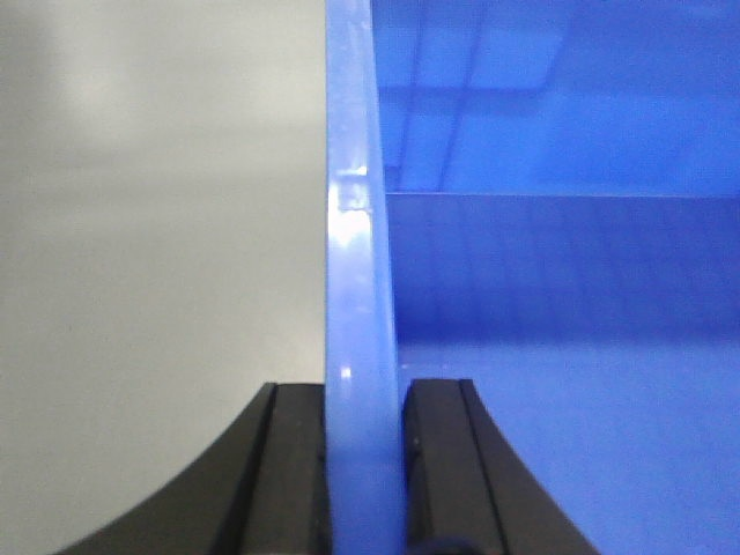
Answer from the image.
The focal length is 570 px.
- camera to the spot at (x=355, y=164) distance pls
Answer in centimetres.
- Looking through the camera, the spot at (x=355, y=164) is about 14.4 centimetres away.
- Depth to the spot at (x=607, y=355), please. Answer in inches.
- Seen from the camera, the spot at (x=607, y=355) lies at a depth of 11.8 inches.
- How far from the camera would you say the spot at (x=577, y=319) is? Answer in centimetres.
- From where the picture was taken, the spot at (x=577, y=319) is about 31.2 centimetres away.
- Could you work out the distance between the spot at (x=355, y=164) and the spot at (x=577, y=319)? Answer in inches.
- The 3D distance between the spot at (x=355, y=164) and the spot at (x=577, y=319) comes to 8.5 inches.
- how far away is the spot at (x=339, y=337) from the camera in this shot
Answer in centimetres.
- The spot at (x=339, y=337) appears at a camera distance of 11.5 centimetres.
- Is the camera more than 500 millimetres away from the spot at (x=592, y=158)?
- no
